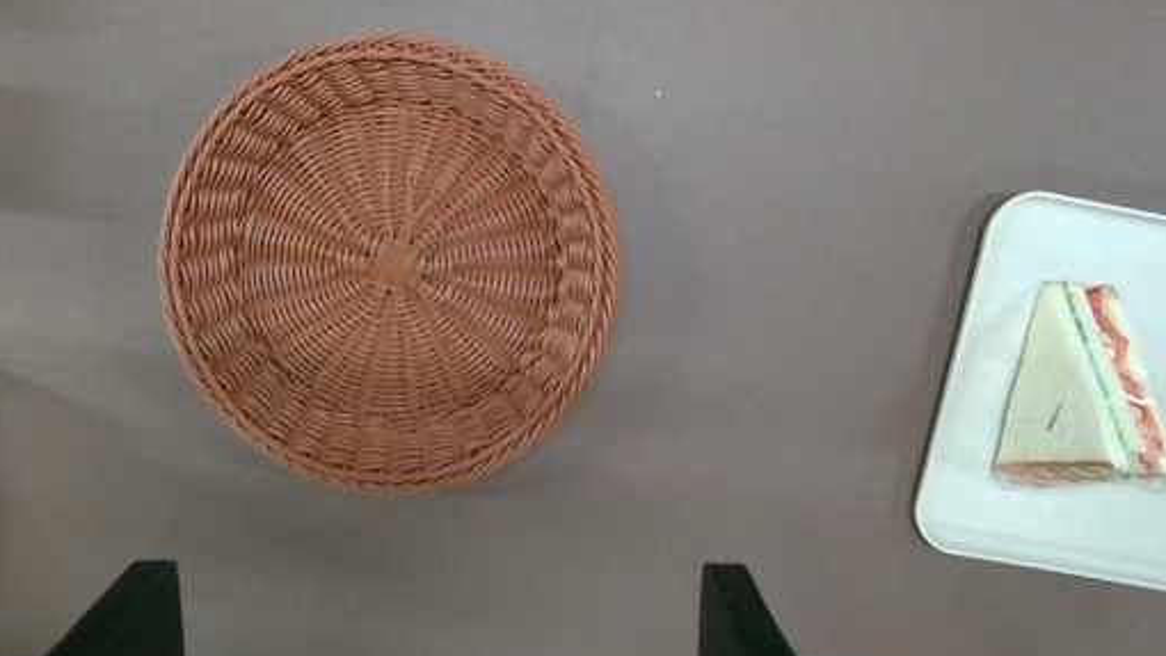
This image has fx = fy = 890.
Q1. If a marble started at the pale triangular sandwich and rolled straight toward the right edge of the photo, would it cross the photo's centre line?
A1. no

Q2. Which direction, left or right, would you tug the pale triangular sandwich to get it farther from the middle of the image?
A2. right

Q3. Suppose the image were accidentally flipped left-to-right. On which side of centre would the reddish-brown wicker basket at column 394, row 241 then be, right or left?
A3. right

